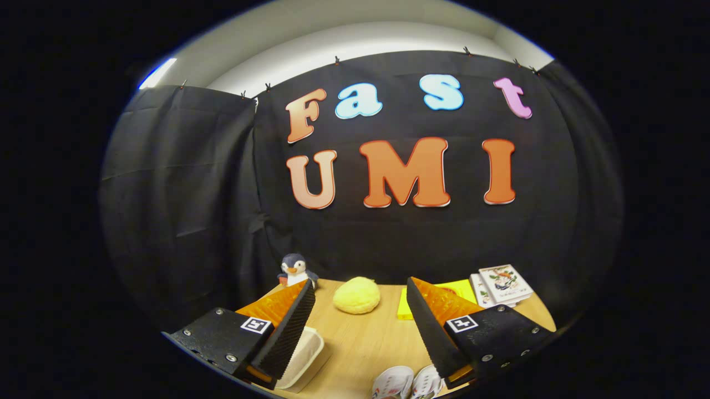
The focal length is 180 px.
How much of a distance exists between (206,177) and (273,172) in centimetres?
42.6

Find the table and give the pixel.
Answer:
(363, 346)

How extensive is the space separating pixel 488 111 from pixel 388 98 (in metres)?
0.463

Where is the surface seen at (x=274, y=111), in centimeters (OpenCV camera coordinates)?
(-55.8, -69.9, 92.2)

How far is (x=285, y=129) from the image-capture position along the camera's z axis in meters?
0.909

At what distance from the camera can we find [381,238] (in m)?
0.799

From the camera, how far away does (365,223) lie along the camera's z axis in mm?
819

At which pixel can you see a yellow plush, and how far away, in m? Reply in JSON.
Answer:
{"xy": [357, 296], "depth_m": 0.523}

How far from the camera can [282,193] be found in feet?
3.256

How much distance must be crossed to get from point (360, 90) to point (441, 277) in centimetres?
108.7

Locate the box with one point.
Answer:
(304, 358)

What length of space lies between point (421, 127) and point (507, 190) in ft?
1.555

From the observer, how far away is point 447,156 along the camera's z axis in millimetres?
644

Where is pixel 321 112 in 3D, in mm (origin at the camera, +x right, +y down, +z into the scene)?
(-205, -559, 809)

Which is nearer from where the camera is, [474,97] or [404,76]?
[474,97]

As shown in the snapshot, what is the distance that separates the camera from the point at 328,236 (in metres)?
0.912

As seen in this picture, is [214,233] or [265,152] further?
[265,152]

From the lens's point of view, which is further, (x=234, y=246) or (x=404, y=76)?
(x=234, y=246)

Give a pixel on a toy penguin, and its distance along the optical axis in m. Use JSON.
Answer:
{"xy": [295, 271], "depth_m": 0.649}

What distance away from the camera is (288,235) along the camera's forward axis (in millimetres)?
1050

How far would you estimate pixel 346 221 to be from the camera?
0.855 metres
